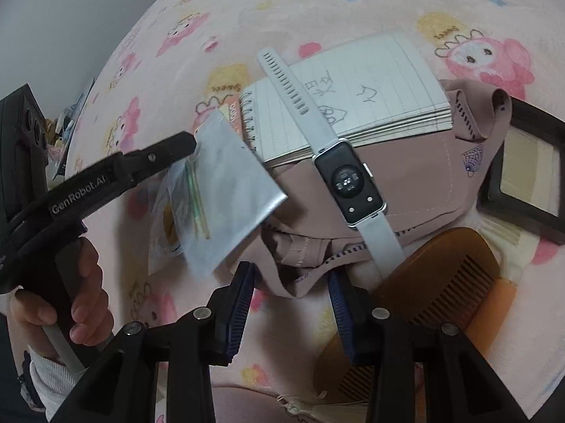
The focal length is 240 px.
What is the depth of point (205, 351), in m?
0.064
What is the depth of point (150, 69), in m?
0.241
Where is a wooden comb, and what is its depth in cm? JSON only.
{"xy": [441, 284], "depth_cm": 9.6}
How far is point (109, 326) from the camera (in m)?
0.126
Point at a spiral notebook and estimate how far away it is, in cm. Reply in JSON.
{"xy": [376, 91], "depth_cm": 12.1}
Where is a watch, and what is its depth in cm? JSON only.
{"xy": [348, 179], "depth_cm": 12.1}
